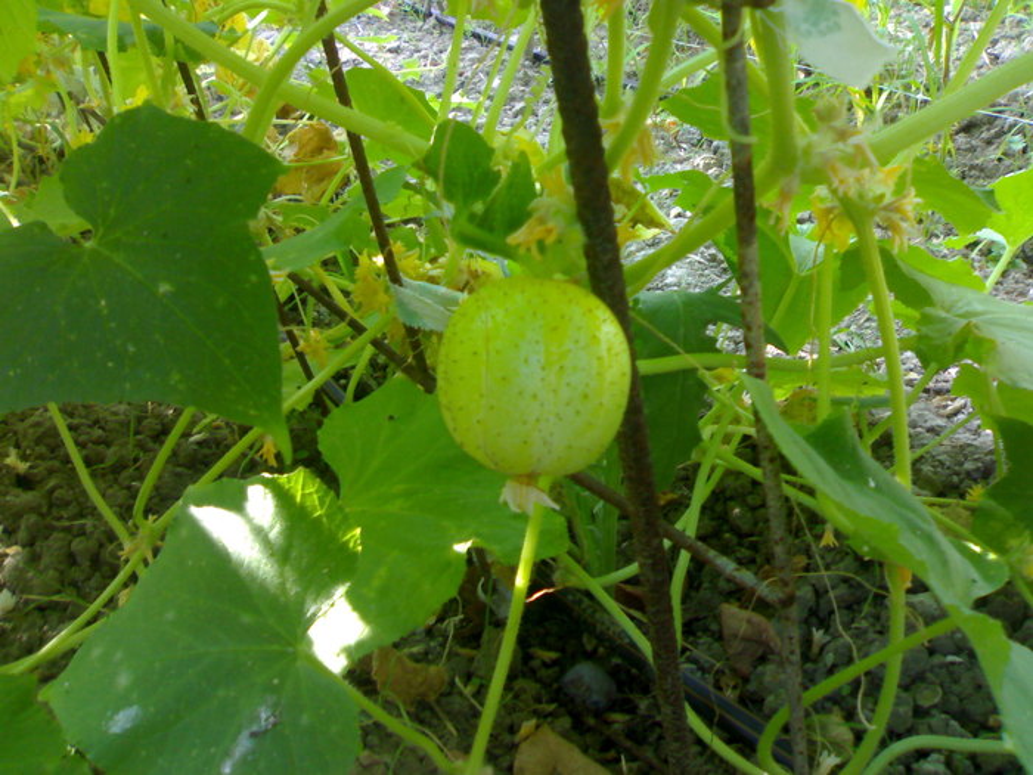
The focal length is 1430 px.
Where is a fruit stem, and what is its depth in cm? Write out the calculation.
Location: (508, 634)
Opposite edges: (472, 772), (546, 477)
Apparent size = √((546 - 472)² + (772 - 477)²) = 304 px
Real size ≈ 12.2 cm
Distance from the camera = focal length × real size / apparent size = 1430 × 12.2 / 304 = 57.4 cm
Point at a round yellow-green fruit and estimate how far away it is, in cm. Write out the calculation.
Location: (533, 377)
Opposite edges: (520, 278), (548, 476)
Apparent size = √((548 - 520)² + (476 - 278)²) = 200 px
Real size ≈ 6.3 cm
Distance from the camera = focal length × real size / apparent size = 1430 × 6.3 / 200 = 45.0 cm
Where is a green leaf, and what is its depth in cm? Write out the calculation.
Location: (416, 507)
Opposite edges: (378, 391), (443, 601)
Apparent size = √((443 - 378)² + (601 - 391)²) = 220 px
Real size ≈ 9.7 cm
Distance from the camera = focal length × real size / apparent size = 1430 × 9.7 / 220 = 63.0 cm
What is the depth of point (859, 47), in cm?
42.8
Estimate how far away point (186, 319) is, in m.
0.534
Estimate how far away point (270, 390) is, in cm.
53.1
